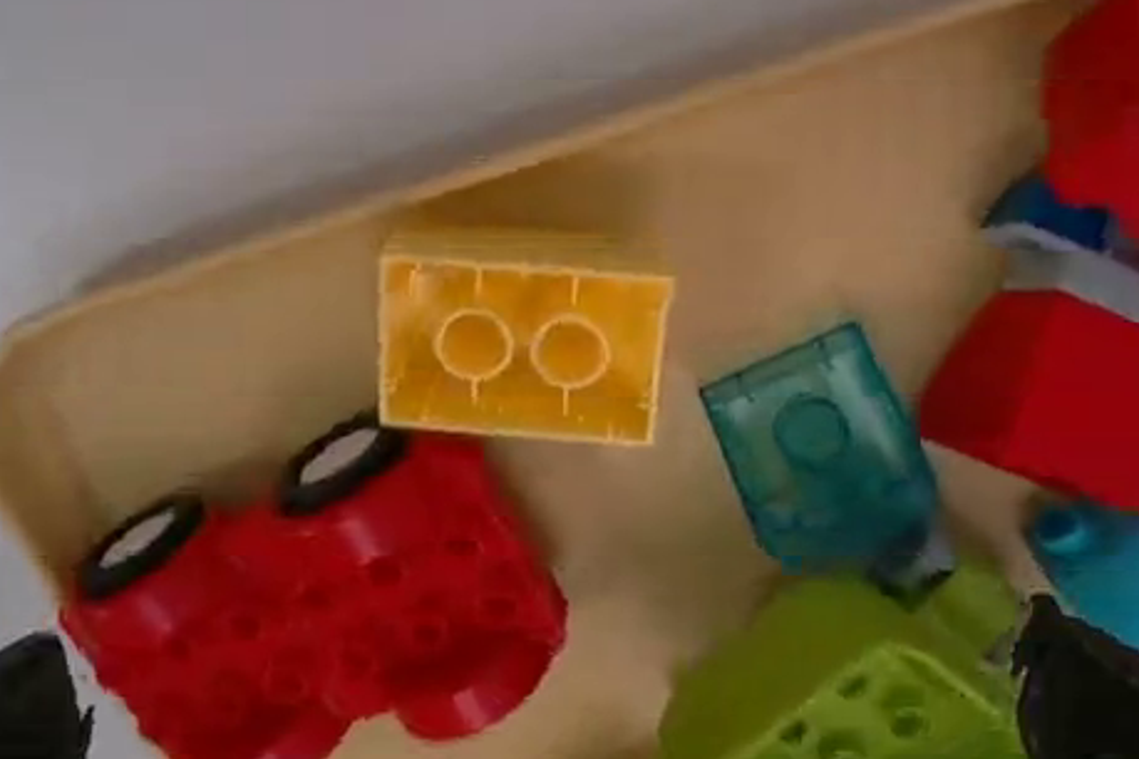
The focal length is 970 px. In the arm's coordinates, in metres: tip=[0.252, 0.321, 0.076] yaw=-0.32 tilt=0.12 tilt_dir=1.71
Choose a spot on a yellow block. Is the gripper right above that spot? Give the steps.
Yellow block: at (524, 338)
Spot straight below the gripper: (572, 380)
Error right in the image ≈ -0.009 m
Error up in the image ≈ 0.007 m
Image right, in the arm's axes = (cos(yaw), sin(yaw)) = (cos(-0.32), sin(-0.32)) = (0.949, -0.315)
Image up, in the arm's axes = (-sin(yaw), cos(yaw)) = (0.315, 0.949)
Move = error right * image right + error up * image up = -0.009 * (0.949, -0.315) + 0.007 * (0.315, 0.949) = (-0.006, 0.009) m
Target = tip + move = (0.252, 0.321) + (-0.006, 0.009) = (0.246, 0.330) m
Distance to move = sqrt((-0.006)^2 + 0.009^2) = 0.011 m
Lined up (within 0.02 m)? 0.011 < 0.02, so yes
